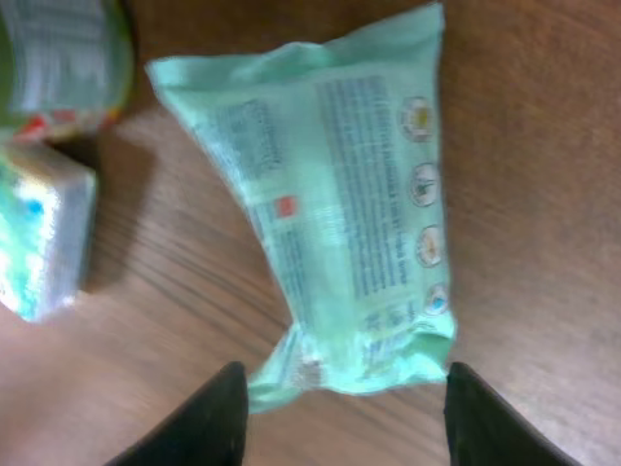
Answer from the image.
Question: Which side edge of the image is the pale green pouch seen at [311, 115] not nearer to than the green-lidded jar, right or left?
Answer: Left.

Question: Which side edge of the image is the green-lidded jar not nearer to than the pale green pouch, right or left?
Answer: Right.

